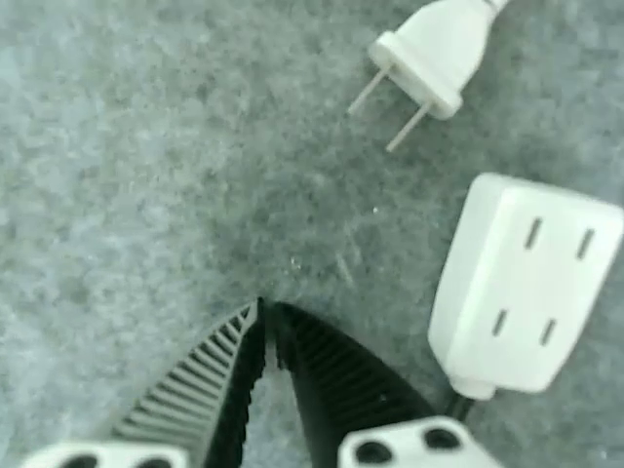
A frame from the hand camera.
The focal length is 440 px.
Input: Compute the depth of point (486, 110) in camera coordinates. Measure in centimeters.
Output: 9.9
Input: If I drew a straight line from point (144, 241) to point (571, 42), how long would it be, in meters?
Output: 0.106
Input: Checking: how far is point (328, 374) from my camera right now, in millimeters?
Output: 90
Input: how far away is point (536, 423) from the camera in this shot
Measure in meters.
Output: 0.121
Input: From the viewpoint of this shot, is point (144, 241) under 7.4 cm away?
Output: No.
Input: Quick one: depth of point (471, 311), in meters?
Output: 0.096
